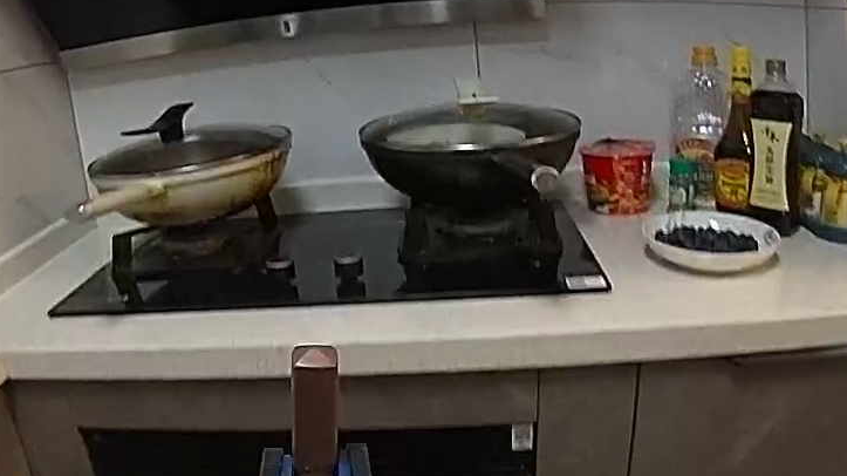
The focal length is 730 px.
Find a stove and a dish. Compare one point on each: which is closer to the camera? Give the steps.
Stove: at (277, 274), depth ≈ 95.1 cm
Dish: at (719, 264), depth ≈ 83.0 cm
Depths: 83.0 < 95.1
Closer: dish
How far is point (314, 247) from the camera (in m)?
1.119
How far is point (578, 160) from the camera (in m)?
1.228
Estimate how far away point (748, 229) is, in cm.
89.7
